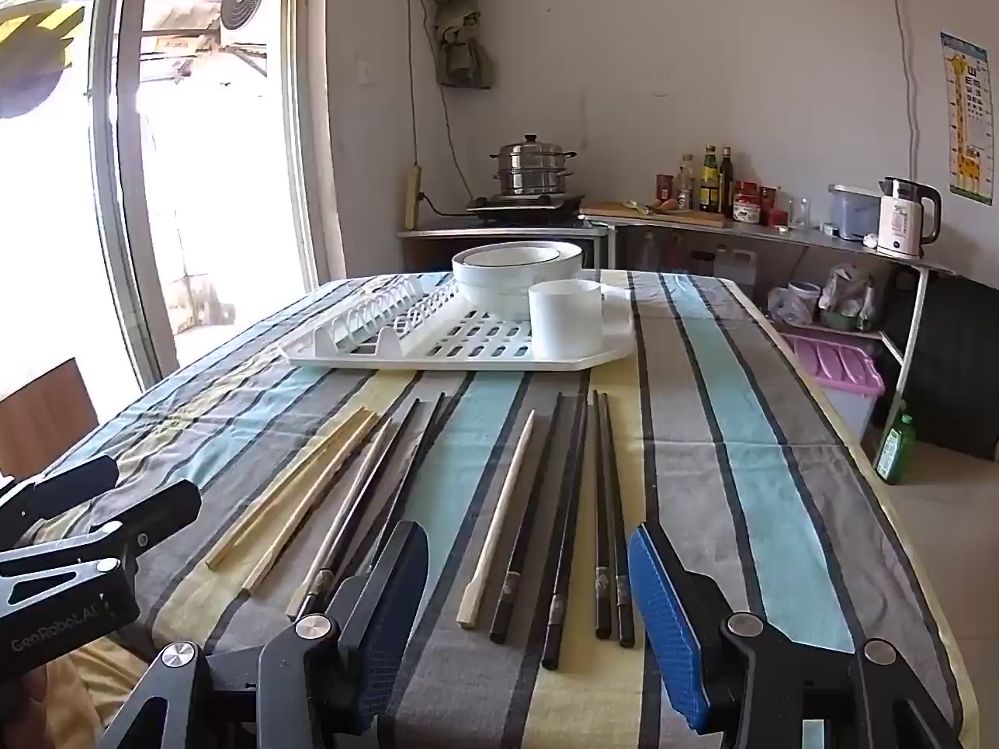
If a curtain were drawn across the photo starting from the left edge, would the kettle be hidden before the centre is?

No.

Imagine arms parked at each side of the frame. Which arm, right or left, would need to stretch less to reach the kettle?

Right.

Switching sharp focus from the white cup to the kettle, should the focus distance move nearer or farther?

Farther.

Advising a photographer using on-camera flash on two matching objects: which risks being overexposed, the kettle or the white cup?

The white cup.

